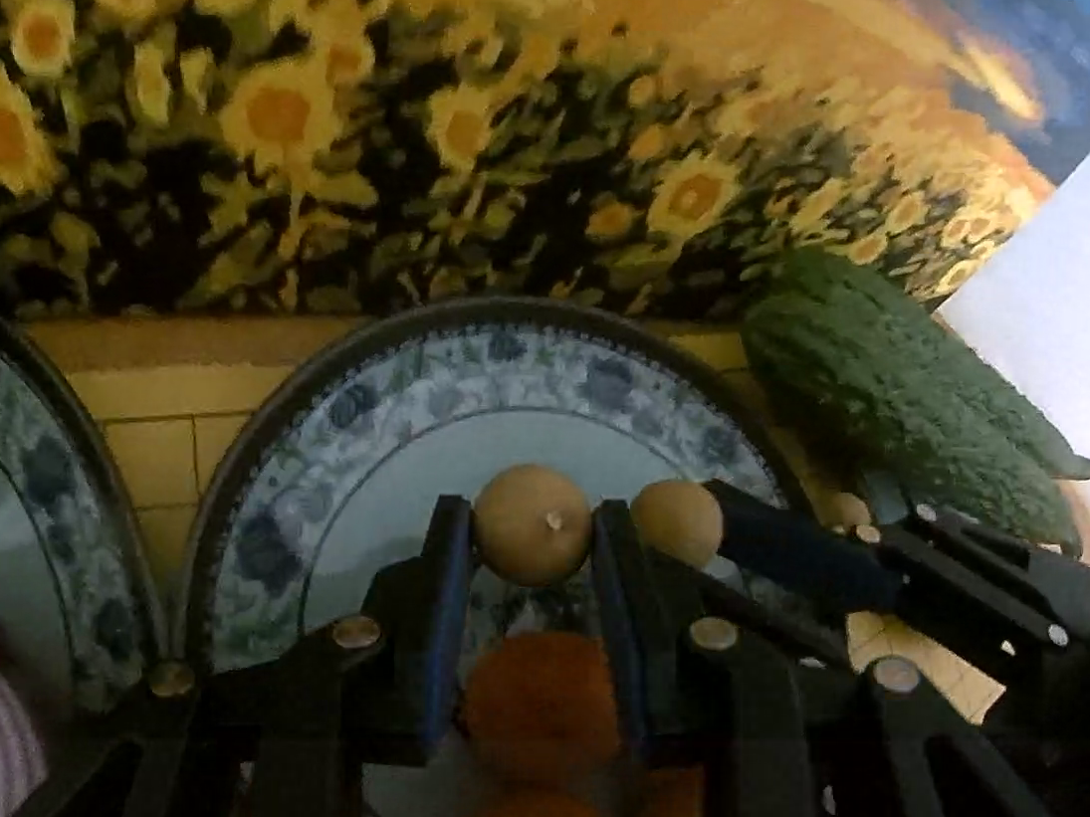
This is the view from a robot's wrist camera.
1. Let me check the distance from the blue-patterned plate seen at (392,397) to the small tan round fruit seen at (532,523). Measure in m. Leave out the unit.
0.054
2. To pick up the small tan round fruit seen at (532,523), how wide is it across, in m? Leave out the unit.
0.022
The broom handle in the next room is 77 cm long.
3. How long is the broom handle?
The broom handle is 77 cm long.
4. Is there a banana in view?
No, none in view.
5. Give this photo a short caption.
Robot grippers at work on a colourful tabletop
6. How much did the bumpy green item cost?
Can't tell from a photo.
